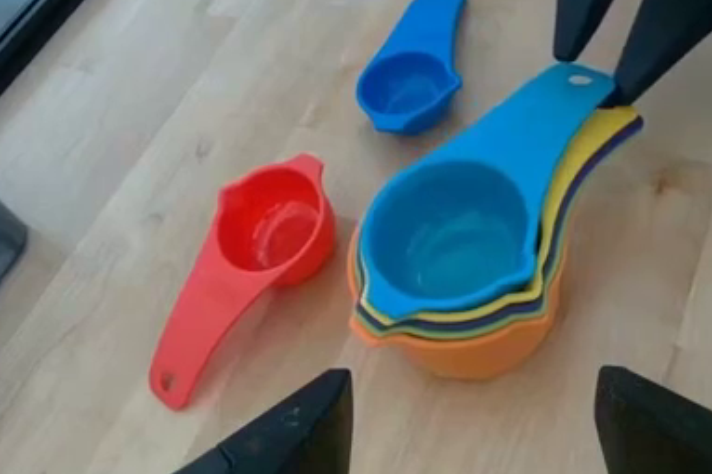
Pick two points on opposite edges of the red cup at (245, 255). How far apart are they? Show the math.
True span ≈ 11.5 cm
Opposite edges: (158, 344), (321, 178)
Apparent span = sqrt((321 - 158)^2 + (344 - 178)^2) = 233 px
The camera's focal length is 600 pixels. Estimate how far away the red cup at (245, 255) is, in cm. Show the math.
Depth = focal length * true span / apparent span = 600 * 11.5 / 233 = 29.6 cm
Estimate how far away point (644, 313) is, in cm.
26.4
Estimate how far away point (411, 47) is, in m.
0.339
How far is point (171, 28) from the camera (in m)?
0.438
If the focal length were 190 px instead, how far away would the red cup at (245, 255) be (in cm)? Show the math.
Depth = focal length * true span / apparent span = 190 * 11.5 / 233 = 9.4 cm
